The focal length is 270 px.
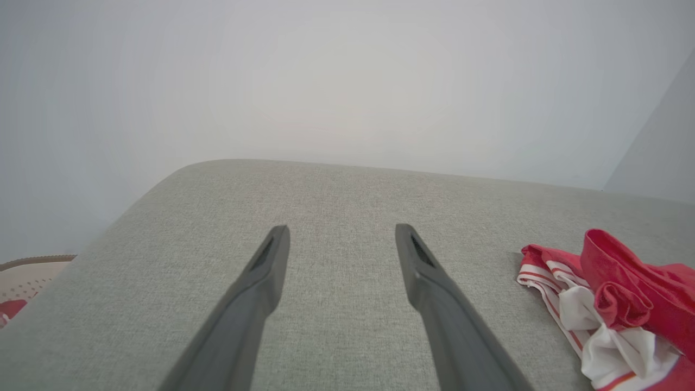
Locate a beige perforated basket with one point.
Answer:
(27, 277)

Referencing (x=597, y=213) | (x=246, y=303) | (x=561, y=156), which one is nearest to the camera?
(x=246, y=303)

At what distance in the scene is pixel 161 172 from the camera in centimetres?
67.7

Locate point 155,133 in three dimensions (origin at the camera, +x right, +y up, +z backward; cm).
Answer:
(-45.0, 13.1, -62.3)

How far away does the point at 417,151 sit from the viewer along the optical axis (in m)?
0.643

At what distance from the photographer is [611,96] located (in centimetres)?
57.5

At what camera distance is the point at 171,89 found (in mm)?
572

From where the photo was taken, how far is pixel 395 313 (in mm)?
227

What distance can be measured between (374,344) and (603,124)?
2.528 ft

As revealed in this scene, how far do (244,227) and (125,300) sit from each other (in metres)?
0.124

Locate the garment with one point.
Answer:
(619, 303)

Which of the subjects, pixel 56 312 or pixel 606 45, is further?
pixel 606 45

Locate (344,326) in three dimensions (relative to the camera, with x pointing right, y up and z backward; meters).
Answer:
(-0.001, -0.113, -0.217)

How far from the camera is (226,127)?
615mm

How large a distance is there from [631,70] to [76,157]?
132.1 centimetres

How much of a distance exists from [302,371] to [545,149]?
73.0 cm

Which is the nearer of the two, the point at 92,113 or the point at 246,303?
the point at 246,303

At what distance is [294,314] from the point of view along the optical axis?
22.3 cm

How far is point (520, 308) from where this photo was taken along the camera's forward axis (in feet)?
0.770
